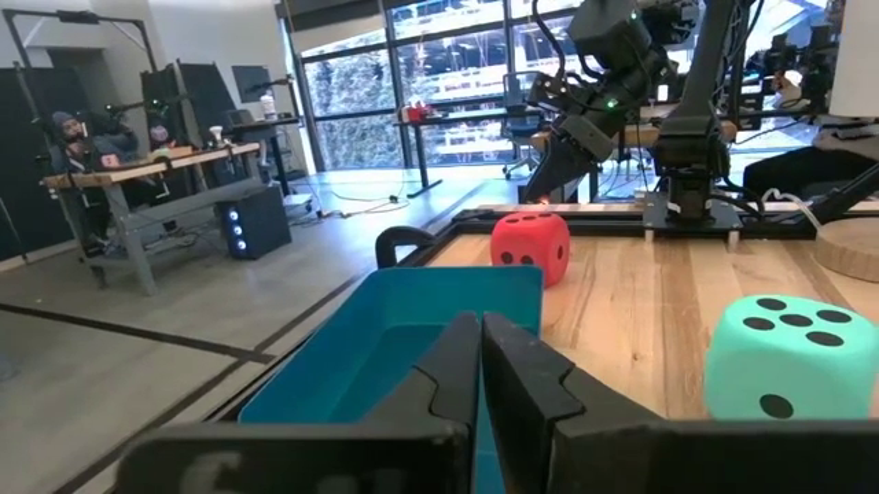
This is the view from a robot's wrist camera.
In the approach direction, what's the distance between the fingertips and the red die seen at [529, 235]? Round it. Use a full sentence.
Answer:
Looking down the gripper's axis, the fingertips are behind the red die seen at [529, 235] by 41 cm.
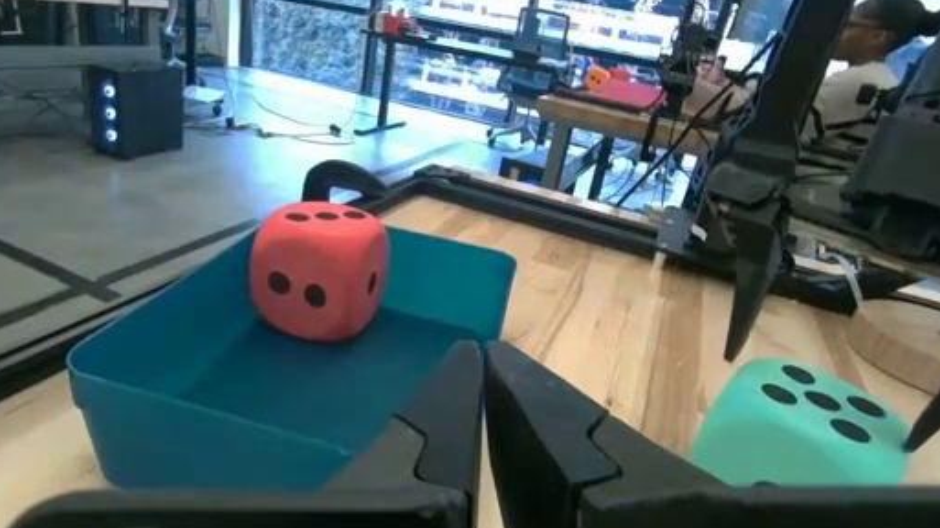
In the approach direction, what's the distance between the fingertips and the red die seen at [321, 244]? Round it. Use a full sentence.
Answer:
Looking down the gripper's axis, the fingertips are behind the red die seen at [321, 244] by 28 cm.
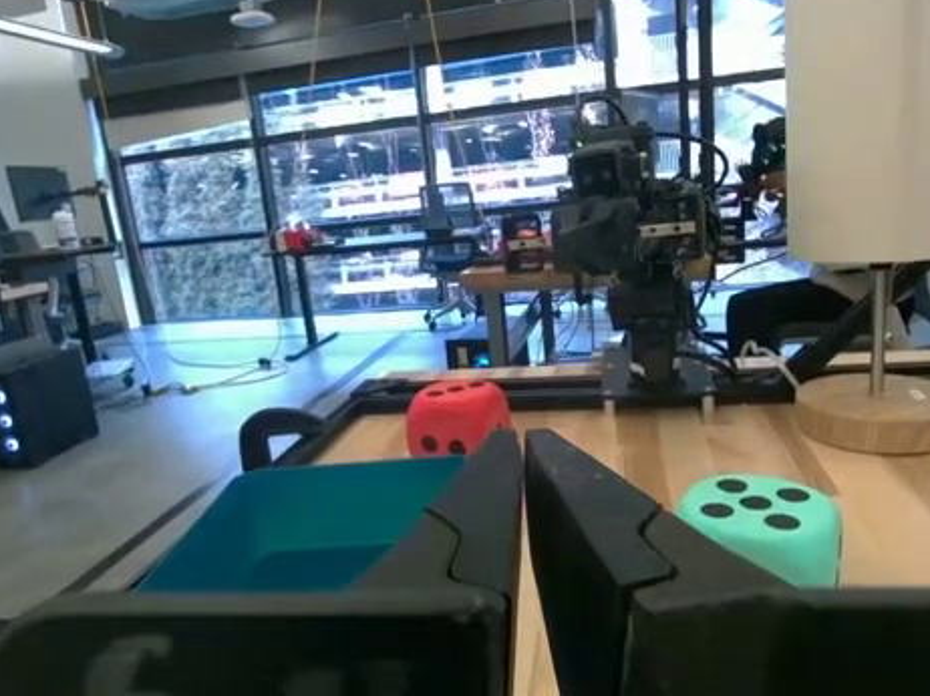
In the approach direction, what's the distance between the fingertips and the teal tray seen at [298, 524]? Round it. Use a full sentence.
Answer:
Looking down the gripper's axis, the fingertips are behind the teal tray seen at [298, 524] by 33 cm.
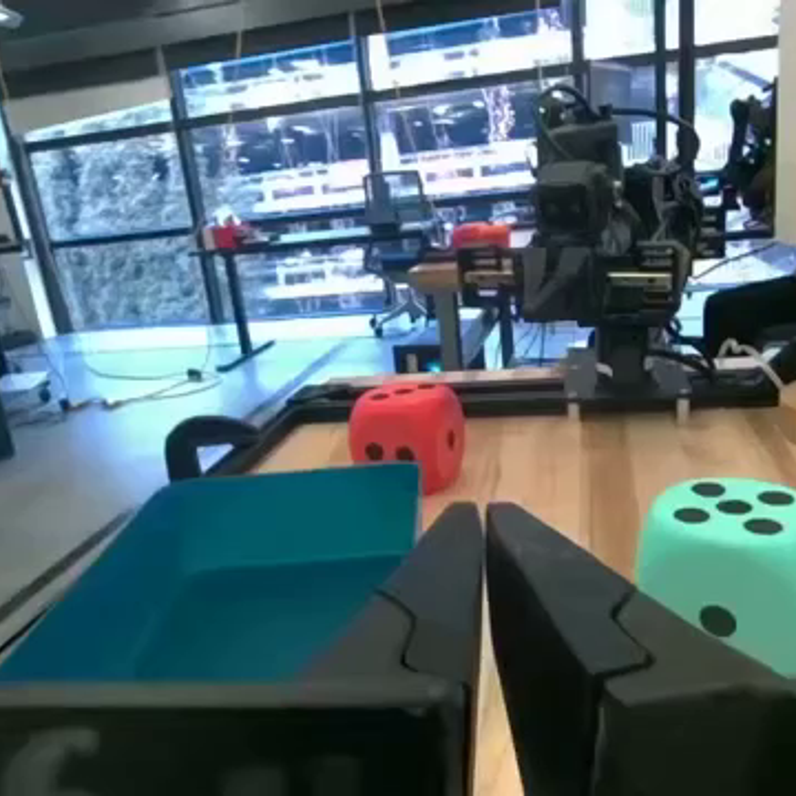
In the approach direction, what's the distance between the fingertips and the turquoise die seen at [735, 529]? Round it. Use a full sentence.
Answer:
Looking down the gripper's axis, the fingertips are behind the turquoise die seen at [735, 529] by 20 cm.
